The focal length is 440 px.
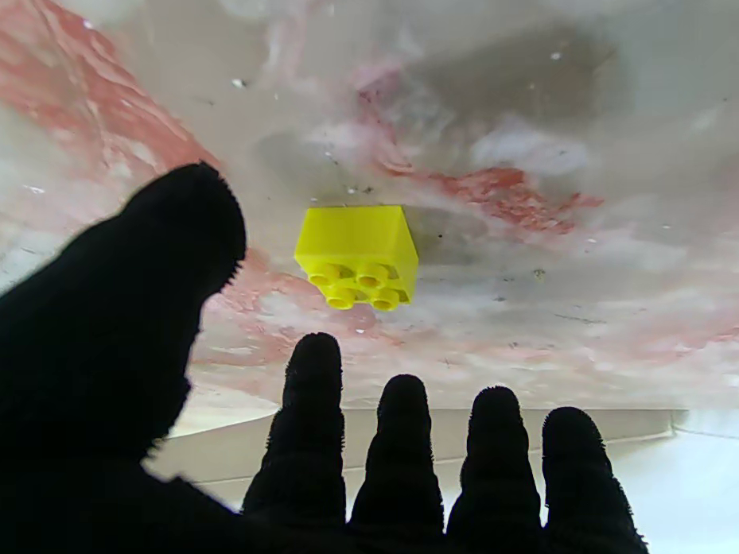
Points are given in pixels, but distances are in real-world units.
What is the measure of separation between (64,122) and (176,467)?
18.34 inches

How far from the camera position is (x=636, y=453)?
28.5cm

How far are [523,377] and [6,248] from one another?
296 mm

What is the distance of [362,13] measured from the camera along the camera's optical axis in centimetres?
9.2

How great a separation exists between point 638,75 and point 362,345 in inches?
7.94

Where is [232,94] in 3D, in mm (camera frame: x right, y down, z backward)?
(-36, -48, -115)

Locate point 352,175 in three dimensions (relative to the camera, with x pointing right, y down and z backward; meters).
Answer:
(-0.005, -0.032, -0.137)

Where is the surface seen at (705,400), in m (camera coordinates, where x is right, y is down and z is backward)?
(0.212, 0.078, -0.266)

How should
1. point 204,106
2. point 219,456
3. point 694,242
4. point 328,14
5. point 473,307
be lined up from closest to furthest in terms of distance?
point 328,14, point 204,106, point 694,242, point 473,307, point 219,456

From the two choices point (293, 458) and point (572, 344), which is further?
point (572, 344)

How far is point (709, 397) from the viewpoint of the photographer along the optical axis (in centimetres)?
26.0

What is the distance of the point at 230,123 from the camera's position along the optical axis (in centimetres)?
12.5

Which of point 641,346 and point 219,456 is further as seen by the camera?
point 219,456

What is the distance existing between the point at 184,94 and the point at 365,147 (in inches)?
1.99

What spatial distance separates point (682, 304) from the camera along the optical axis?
0.580 ft

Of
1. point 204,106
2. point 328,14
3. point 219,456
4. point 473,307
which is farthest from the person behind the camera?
point 219,456

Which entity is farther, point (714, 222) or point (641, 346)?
point (641, 346)

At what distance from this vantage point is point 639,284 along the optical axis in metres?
0.17

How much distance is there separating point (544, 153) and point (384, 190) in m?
0.05

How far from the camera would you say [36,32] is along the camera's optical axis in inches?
4.19

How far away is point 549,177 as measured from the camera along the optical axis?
0.13 meters

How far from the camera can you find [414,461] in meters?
0.12

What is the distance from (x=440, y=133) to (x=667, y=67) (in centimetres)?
5.2
